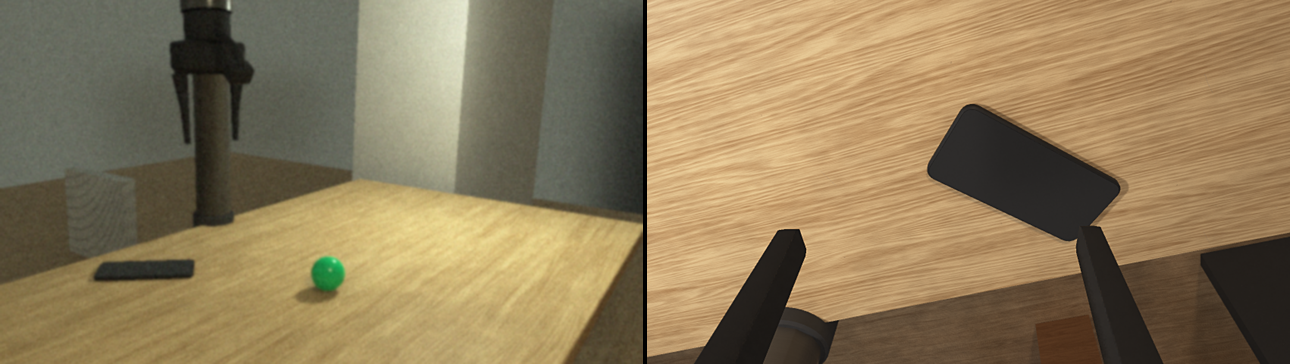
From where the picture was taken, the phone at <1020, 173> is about 377 mm away.
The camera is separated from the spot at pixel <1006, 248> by 434 mm.
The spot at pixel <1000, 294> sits 1630 mm from the camera.
